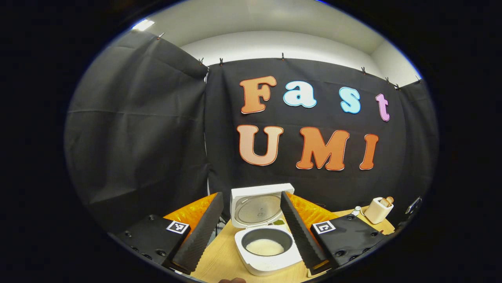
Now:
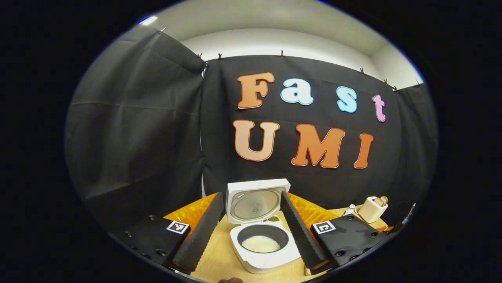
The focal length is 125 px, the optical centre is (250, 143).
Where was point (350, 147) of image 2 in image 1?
[355, 149]
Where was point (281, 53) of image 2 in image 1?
[282, 56]
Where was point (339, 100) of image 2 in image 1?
[342, 101]
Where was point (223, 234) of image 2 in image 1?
[228, 237]
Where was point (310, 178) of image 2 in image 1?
[315, 181]
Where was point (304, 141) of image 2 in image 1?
[308, 144]
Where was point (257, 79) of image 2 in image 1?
[259, 83]
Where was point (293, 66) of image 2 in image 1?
[295, 68]
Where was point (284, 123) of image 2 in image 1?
[288, 127]
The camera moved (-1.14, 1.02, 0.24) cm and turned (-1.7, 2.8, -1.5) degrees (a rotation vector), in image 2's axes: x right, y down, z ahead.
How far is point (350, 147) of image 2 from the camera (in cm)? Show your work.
Same point in image 1: (355, 149)
Lens distortion: too large to triangulate
Depth by eye ≈ 71.7 cm
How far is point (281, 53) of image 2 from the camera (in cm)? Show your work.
Same point in image 1: (282, 56)
Lens distortion: too large to triangulate
Depth by eye ≈ 78.4 cm
